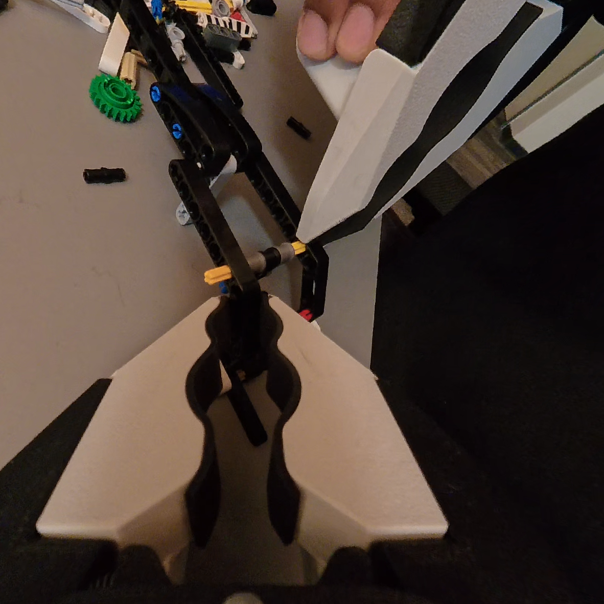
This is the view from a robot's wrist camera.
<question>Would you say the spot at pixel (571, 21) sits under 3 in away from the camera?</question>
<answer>no</answer>
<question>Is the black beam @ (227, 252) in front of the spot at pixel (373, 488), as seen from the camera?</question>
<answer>no</answer>
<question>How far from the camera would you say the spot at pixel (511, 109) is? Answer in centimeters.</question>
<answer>approx. 311.5 cm</answer>
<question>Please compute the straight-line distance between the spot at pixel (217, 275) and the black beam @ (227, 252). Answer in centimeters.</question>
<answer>approx. 0.9 cm</answer>
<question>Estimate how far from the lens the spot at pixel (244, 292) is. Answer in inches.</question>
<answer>approx. 5.4 in</answer>
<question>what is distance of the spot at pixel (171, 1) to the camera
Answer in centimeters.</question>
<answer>approx. 22.6 cm</answer>
